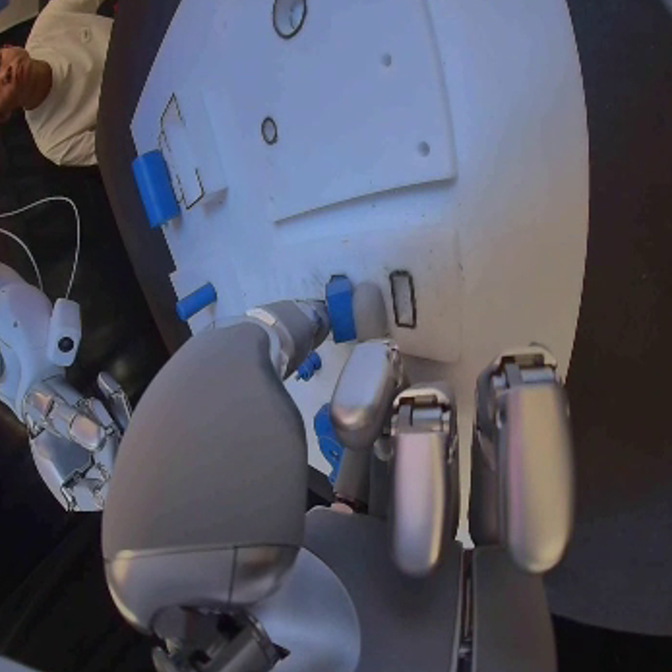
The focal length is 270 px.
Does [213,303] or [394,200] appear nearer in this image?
[394,200]

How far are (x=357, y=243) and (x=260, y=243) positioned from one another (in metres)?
0.08

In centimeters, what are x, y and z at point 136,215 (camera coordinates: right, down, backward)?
(-30.2, -15.4, -32.0)

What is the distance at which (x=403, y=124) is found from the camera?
0.296 ft

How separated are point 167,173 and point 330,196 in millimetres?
189

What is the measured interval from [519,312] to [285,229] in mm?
133

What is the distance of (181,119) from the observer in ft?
0.48

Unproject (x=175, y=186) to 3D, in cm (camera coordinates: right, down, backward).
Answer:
(-14.5, -11.2, -20.2)

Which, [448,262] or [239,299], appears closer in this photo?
[448,262]

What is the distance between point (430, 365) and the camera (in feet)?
0.45

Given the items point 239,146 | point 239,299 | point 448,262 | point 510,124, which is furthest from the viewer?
point 239,299

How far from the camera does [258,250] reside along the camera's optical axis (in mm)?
181

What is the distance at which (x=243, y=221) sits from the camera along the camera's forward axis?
17.9cm

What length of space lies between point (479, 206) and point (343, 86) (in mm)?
69

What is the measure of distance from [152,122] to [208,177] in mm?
137

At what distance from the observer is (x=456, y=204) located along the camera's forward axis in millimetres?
98

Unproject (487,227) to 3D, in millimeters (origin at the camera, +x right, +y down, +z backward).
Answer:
(61, -36, -94)

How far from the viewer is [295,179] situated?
13.0 cm

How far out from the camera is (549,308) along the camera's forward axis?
9.0cm

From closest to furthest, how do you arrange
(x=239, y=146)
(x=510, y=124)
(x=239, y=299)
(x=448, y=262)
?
(x=510, y=124), (x=448, y=262), (x=239, y=146), (x=239, y=299)

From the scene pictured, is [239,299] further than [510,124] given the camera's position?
Yes

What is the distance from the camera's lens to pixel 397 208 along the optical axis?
0.375 feet
